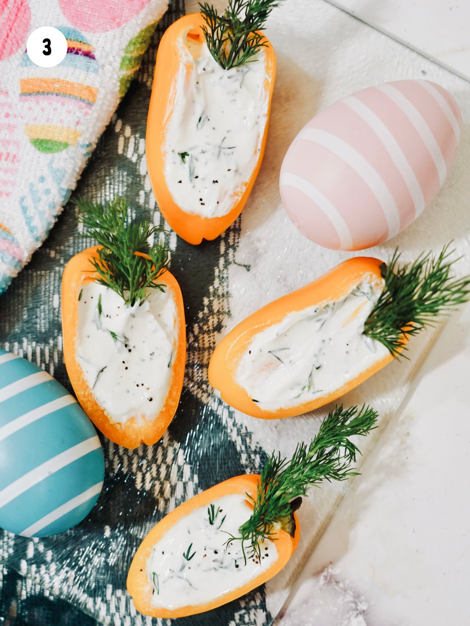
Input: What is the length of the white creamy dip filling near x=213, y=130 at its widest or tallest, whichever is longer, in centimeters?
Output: 5.3cm
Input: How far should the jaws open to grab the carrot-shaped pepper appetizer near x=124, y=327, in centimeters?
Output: 3.7cm
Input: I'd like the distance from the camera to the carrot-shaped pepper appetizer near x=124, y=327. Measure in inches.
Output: 8.7in
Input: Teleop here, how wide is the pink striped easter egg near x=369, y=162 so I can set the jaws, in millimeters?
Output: 41mm
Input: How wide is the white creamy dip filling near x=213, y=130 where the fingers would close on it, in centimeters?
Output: 3.0cm
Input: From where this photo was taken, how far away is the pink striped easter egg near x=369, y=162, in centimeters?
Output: 20.5cm
